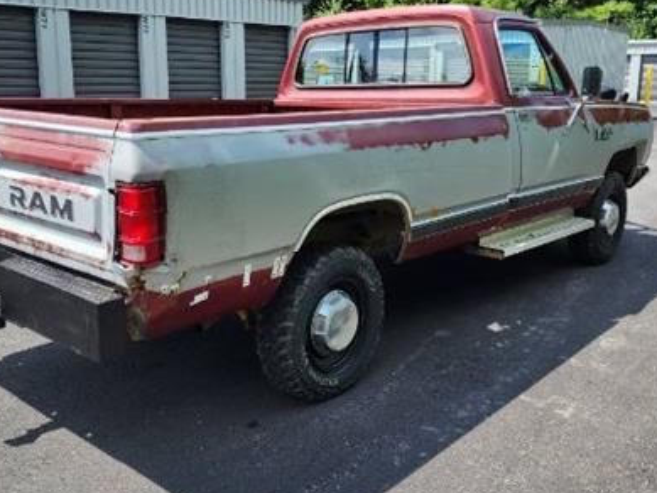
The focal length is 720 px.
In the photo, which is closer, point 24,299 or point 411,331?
point 24,299

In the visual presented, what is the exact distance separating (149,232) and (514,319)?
3.26 m

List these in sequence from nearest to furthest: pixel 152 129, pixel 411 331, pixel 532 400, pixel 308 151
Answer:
1. pixel 152 129
2. pixel 308 151
3. pixel 532 400
4. pixel 411 331

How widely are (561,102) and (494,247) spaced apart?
4.56 ft

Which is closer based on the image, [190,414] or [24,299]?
[24,299]

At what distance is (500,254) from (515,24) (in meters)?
1.73

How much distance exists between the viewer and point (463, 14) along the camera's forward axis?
4934mm

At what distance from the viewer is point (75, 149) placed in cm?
292

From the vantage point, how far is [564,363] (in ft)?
14.8

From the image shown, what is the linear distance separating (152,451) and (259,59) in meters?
12.7

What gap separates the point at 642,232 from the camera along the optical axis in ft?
27.0

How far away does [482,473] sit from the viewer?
3280 mm

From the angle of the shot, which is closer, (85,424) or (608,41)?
(85,424)

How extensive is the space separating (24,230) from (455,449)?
2264mm

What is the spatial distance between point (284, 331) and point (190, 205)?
3.18 ft

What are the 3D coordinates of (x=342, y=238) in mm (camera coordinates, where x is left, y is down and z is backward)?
(-73, -43, -4048)

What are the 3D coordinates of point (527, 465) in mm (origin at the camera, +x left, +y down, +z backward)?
(-909, 999, -3360)

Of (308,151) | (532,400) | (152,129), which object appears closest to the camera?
(152,129)

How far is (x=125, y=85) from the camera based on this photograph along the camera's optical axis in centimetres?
1255

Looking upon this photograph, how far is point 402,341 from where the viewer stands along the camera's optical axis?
4811 mm

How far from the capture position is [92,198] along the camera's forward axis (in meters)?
2.88

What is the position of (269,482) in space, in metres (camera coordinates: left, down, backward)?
(0.26, 1.03, -3.17)

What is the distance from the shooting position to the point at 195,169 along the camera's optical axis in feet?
9.42
